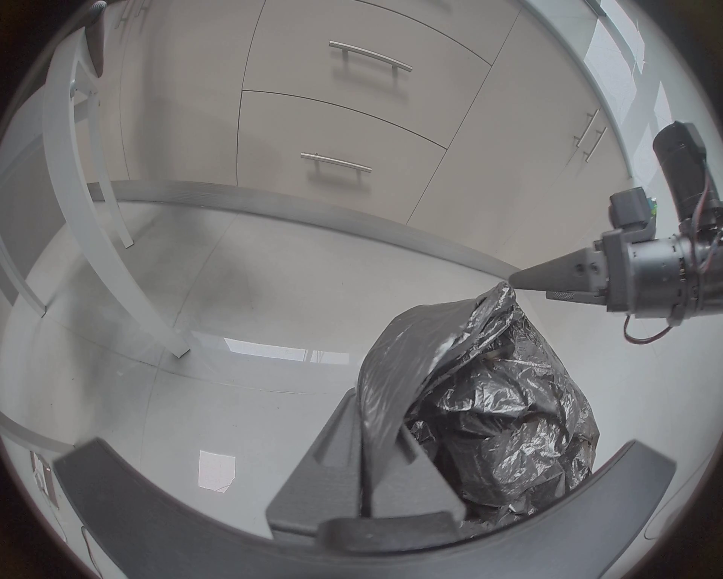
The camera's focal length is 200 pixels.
Input: Is the spot at pixel 346,363 nearer the camera than the spot at pixel 231,239 is? Reply YES or NO.
Output: YES.
Input: Is the spot at pixel 402,127 nearer the camera than the spot at pixel 383,287 is? Reply YES or NO.
Output: YES.
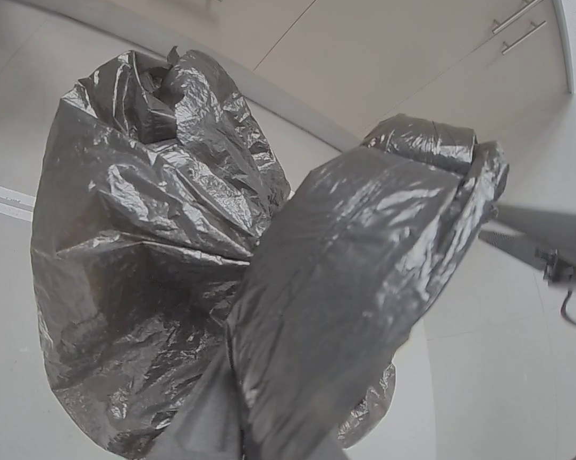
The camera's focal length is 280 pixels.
Input: Is the spot at pixel 291,94 nearer the camera than the spot at pixel 439,395 is? Reply YES or NO.
Output: YES.
Input: Is the spot at pixel 61,59 nearer the camera than the spot at pixel 3,153 is? Reply YES or NO.
Output: NO.
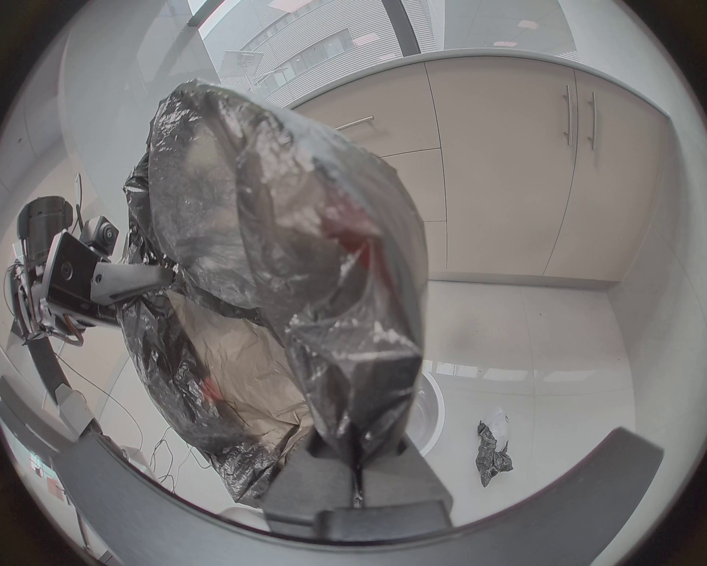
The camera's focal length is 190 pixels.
Input: Is the spot at pixel 447,364 nearer the camera than the spot at pixel 361,138 is? Reply YES or NO.
Output: NO.
Input: Is the spot at pixel 501,171 nearer the camera than the spot at pixel 440,406 is? Reply YES or NO.
Output: NO.
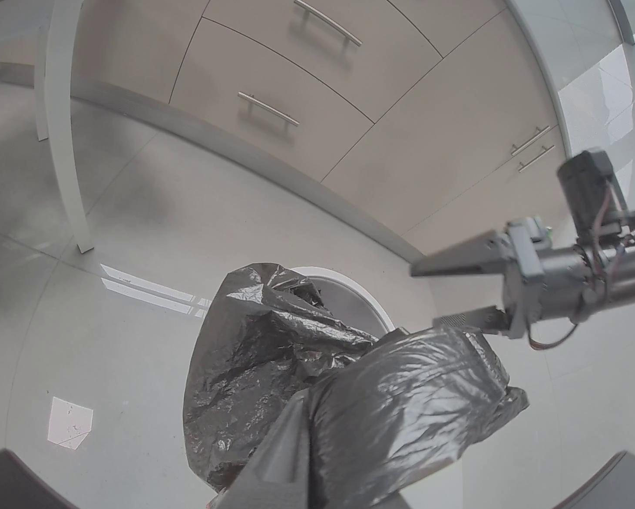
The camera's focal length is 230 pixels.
Input: Is the spot at pixel 253,95 nearer the camera than the spot at pixel 330,232 is? Reply YES or NO.
Output: YES.
Input: Is the spot at pixel 220,262 nearer the camera than the spot at pixel 101,270 is? Reply YES or NO.
Output: NO.
